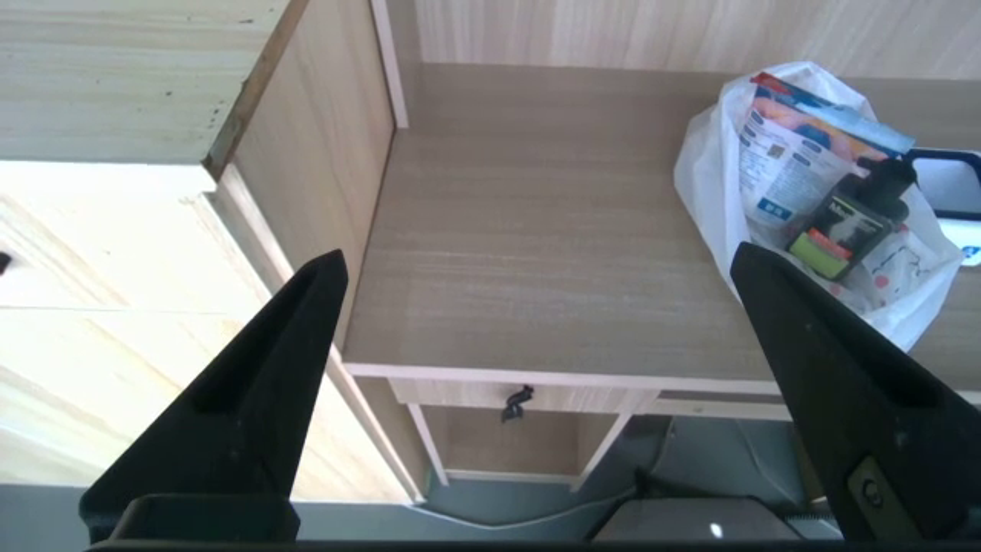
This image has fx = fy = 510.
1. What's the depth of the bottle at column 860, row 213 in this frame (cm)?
Around 45.3cm.
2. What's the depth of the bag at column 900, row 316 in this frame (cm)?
Around 38.6cm.
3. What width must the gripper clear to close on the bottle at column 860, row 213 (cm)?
Around 5.9cm.
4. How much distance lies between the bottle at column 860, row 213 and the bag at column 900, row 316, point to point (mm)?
Around 112mm.
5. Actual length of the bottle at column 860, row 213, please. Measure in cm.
Around 12.7cm.
